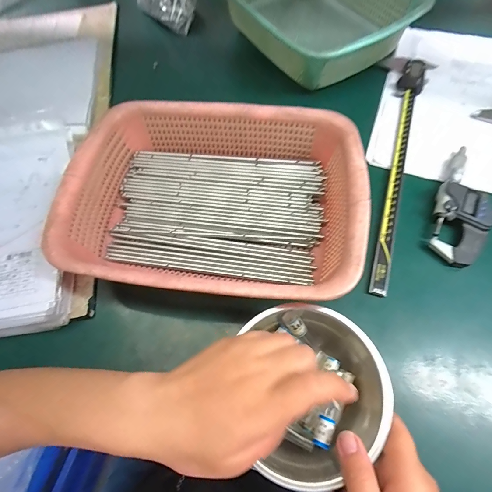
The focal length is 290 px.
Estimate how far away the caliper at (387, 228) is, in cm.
37.2
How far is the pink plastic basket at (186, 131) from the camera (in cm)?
31.8
